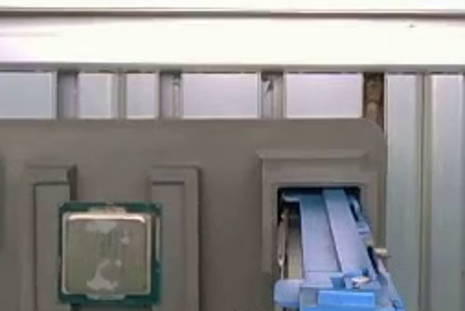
In reality, the processor chip @ [109, 267] is 3.4cm wide.
In camera coordinates, the processor chip @ [109, 267] has a depth of 26.2cm.
